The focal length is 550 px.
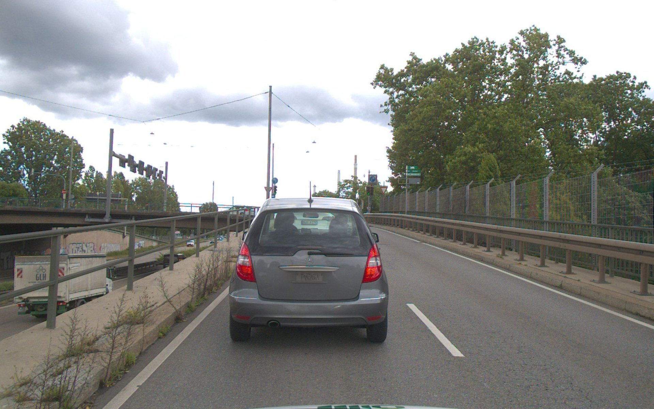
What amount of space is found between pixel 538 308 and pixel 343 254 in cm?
428

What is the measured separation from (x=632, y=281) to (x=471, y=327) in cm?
502

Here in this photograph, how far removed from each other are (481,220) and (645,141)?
42.4 m

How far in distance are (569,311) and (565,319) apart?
60 cm

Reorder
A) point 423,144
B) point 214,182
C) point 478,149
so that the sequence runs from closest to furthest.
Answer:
point 478,149 → point 423,144 → point 214,182

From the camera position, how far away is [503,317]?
302 inches

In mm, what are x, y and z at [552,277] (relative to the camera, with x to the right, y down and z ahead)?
(4463, 1481, 11167)

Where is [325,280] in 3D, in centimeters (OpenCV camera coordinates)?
(-7, 78, 571)

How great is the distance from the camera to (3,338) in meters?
23.1

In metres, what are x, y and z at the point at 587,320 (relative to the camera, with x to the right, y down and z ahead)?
(3.51, 1.57, 7.57)

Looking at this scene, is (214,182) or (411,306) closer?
(411,306)

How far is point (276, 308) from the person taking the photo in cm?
561

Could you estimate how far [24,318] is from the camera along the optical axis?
26016 millimetres

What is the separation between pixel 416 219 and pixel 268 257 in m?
22.7

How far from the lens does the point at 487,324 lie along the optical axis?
7174 mm

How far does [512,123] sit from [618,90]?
30.1 metres

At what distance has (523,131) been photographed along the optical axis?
37.0 metres

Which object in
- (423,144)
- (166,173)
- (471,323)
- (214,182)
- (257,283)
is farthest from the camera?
(166,173)

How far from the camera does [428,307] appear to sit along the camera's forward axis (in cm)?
832

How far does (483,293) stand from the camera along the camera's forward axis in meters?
9.67

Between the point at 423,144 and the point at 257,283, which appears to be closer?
the point at 257,283

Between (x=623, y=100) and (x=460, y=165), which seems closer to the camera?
(x=460, y=165)

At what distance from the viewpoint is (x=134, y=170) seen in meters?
63.7
